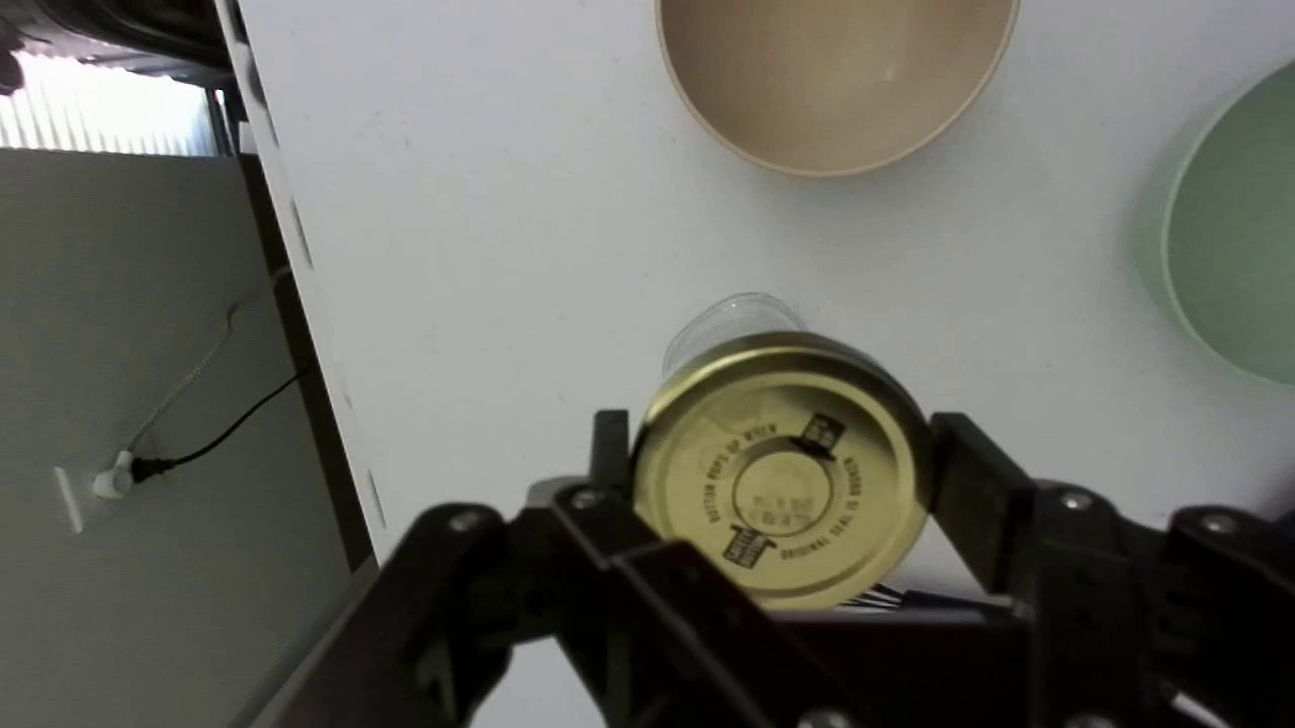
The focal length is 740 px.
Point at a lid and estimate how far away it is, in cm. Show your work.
Position in the image: (784, 436)
Edge pixels: (668, 381), (911, 546)
Span in the image = √((911 - 668)² + (546 - 381)²) = 294 px
True span ≈ 6.5 cm
Depth = focal length · true span / span in the image = 740 · 6.5 / 294 = 16.4 cm
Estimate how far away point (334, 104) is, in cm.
41.9
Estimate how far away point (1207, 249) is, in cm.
37.4
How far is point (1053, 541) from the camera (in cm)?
10.4
